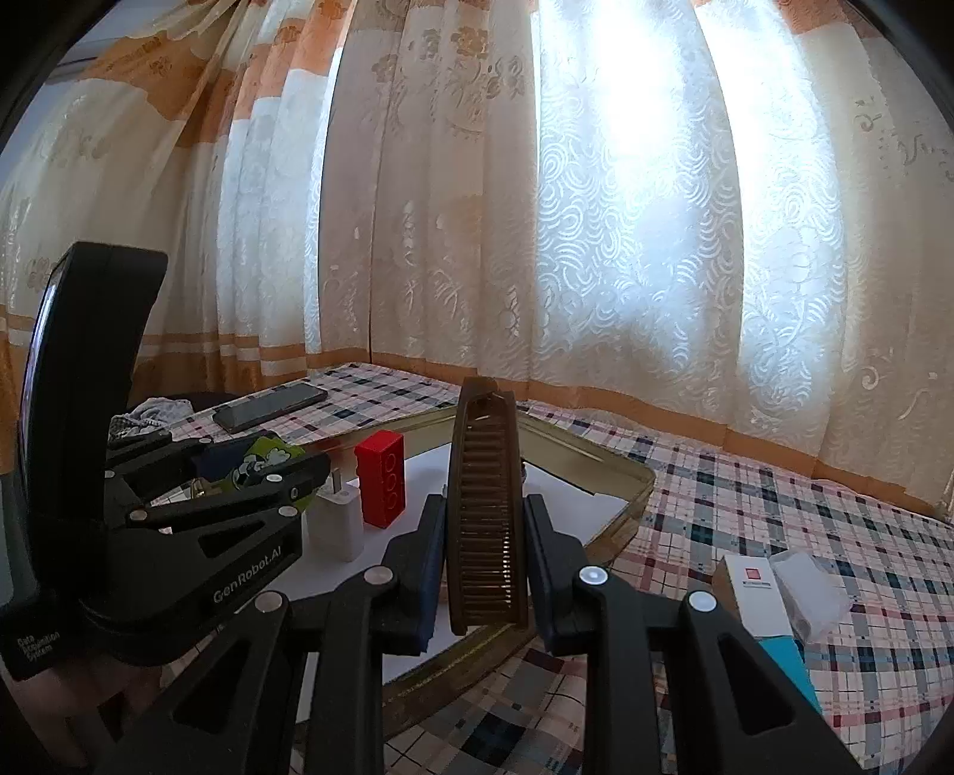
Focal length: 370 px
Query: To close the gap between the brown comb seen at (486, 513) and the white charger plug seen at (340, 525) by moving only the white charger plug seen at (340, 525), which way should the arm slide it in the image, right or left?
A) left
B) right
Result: B
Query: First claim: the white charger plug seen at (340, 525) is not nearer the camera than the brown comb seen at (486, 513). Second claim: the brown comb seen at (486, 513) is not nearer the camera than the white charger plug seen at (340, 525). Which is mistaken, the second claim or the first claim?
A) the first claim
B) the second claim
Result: B
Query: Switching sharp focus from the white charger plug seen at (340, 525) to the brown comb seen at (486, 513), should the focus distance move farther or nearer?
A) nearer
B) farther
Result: A
